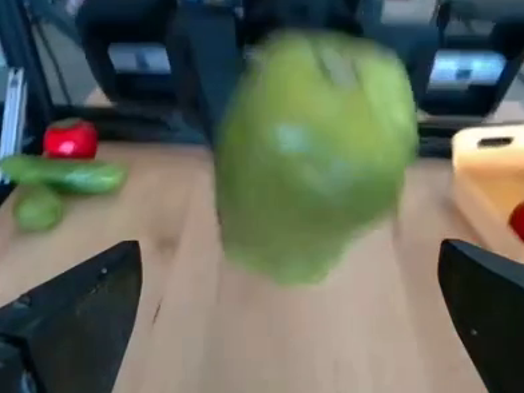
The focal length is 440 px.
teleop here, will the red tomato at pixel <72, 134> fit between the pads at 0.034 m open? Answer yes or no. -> no
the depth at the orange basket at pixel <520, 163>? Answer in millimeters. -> Roughly 549 mm.
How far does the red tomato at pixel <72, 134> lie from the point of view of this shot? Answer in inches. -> It's roughly 22.1 in from the lens.
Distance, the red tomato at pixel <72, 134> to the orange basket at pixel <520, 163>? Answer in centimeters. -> Estimated: 57.6 cm.
